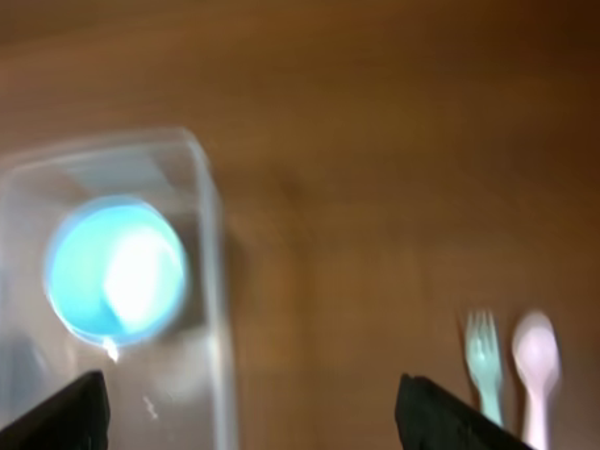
**Question:** How far away from the viewer does the blue bowl sit? No need to be exact.
**Answer:** It's about 40 cm away.

**Question:** Can you estimate how wide the blue bowl actually is? No need to be exact.
**Answer:** I'd put it at 12 cm.

